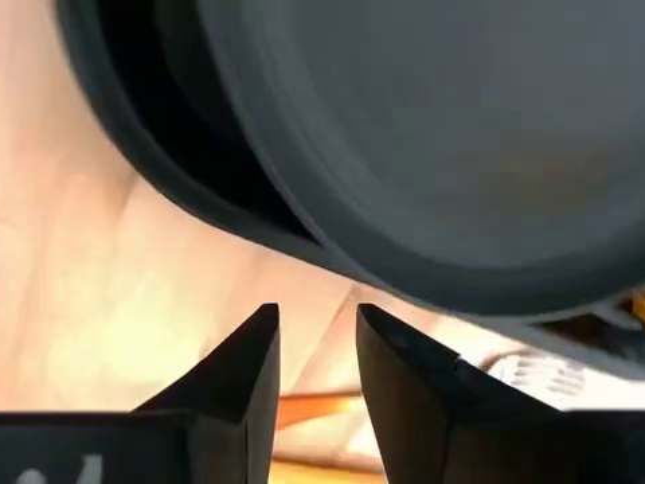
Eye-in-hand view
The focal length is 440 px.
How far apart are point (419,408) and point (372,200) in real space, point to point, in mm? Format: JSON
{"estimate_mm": 87}

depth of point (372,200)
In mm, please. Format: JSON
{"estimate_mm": 148}

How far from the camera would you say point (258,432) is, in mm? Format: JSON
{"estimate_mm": 65}

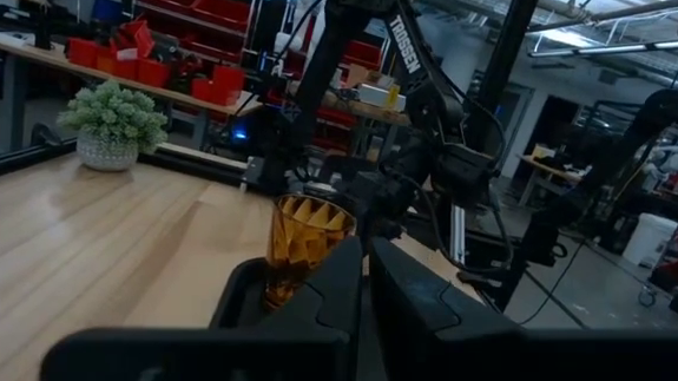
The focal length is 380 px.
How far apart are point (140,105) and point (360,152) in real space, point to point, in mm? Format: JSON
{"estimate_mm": 2872}

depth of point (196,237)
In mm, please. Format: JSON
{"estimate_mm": 546}

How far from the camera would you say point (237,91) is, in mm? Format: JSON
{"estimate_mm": 2452}

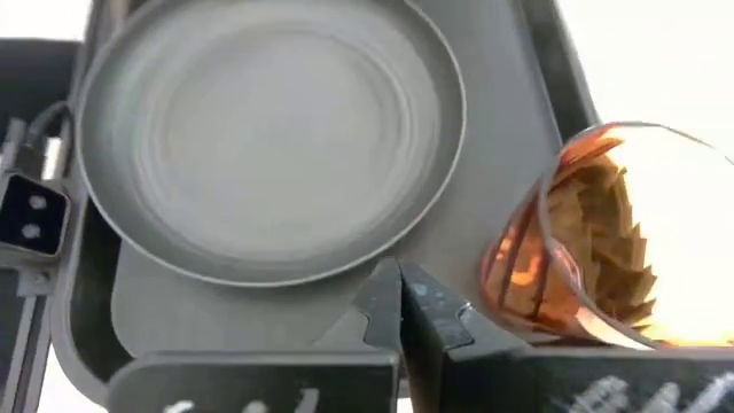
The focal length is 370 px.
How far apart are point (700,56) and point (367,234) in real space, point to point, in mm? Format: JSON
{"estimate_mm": 325}

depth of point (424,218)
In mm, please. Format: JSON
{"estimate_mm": 247}

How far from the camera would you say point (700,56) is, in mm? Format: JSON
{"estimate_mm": 309}

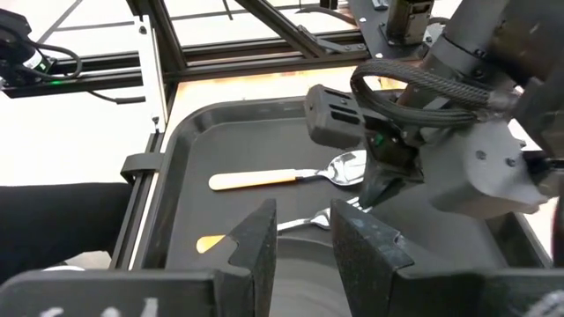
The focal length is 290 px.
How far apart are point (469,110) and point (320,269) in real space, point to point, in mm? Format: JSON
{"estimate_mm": 170}

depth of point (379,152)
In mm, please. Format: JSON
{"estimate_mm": 212}

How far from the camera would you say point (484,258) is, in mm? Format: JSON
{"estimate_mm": 253}

